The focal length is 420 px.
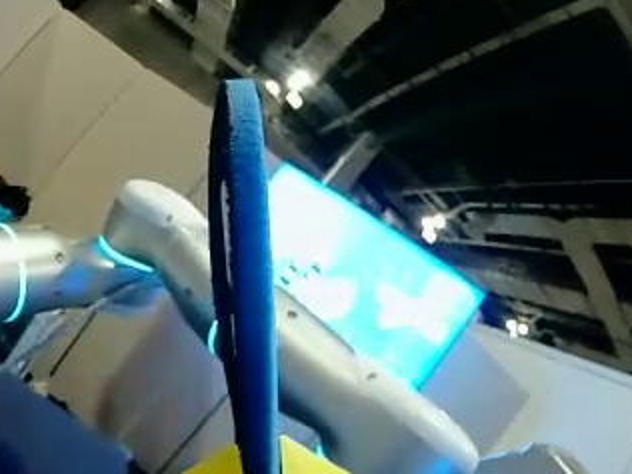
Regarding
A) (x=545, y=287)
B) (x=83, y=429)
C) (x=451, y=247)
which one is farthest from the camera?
(x=451, y=247)

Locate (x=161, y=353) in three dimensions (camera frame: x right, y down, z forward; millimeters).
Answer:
(-773, 577, 1962)

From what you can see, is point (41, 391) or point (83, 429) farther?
point (41, 391)

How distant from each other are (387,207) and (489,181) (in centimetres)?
198.0

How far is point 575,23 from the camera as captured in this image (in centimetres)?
268.1

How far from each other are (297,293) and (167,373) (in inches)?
33.86

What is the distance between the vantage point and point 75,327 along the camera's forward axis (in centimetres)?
188.1

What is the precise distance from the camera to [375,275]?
1617 millimetres

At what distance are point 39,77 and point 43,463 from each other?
90.55 inches

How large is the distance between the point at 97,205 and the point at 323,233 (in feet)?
4.051

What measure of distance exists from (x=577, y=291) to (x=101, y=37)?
6.777 m

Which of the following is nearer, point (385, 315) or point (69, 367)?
point (385, 315)

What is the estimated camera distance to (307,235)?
1750mm

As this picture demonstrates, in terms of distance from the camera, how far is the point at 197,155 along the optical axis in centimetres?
214.0

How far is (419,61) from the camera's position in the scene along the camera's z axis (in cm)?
432.9

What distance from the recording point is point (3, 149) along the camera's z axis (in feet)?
6.344

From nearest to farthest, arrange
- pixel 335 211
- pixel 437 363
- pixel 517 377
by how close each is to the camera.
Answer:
pixel 437 363
pixel 335 211
pixel 517 377

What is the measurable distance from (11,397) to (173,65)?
249.03 inches

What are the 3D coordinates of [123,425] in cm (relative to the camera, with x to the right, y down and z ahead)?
(-99.8, 97.6, 188.7)

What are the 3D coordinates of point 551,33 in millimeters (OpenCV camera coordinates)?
(2057, -1786, 2941)

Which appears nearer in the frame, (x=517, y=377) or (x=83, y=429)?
(x=83, y=429)

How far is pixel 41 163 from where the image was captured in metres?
2.005

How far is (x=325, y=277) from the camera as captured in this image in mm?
1667
